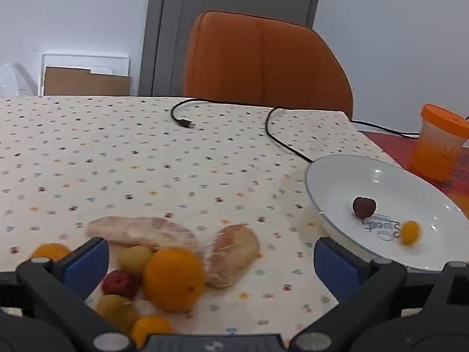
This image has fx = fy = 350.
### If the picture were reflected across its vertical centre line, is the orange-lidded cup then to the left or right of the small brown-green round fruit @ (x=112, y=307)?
left

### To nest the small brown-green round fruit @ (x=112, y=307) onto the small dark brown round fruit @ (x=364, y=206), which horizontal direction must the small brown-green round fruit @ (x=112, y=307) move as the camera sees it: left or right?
right

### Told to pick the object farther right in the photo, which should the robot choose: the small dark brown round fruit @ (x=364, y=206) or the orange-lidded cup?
the orange-lidded cup

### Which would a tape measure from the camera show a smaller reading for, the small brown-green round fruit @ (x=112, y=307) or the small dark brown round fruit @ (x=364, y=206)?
the small brown-green round fruit

